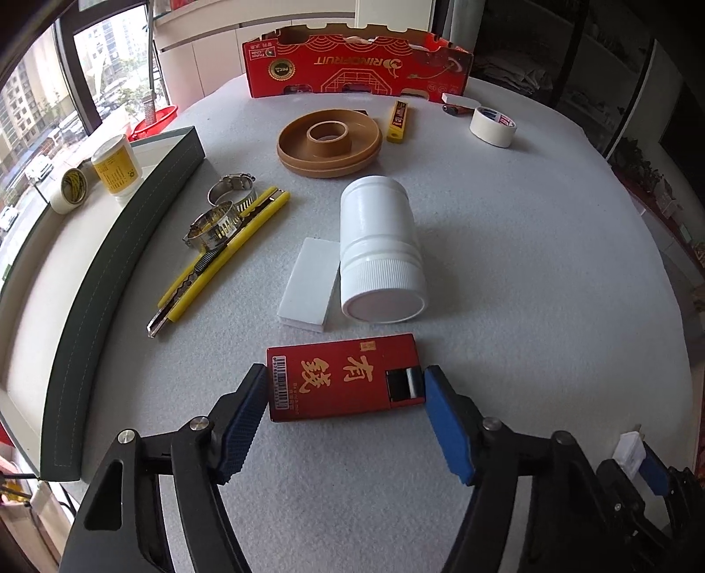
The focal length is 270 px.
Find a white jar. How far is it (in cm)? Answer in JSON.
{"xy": [381, 251], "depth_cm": 11.1}
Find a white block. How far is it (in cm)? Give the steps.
Location: (309, 282)
Opposite edges: (289, 276), (333, 290)
Span in pixels = √((333 − 289)² + (290 − 276)²) = 46 px
Real span ≈ 2.4 cm
Depth = focal length × real span ÷ span in pixels = 270 × 2.4 ÷ 46 = 14.1 cm
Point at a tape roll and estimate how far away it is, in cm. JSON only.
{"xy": [492, 126], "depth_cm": 21.3}
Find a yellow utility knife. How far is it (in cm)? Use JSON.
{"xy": [220, 260], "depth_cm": 14.4}
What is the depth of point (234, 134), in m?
0.23
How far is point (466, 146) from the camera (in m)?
0.22
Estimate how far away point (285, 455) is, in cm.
10.4
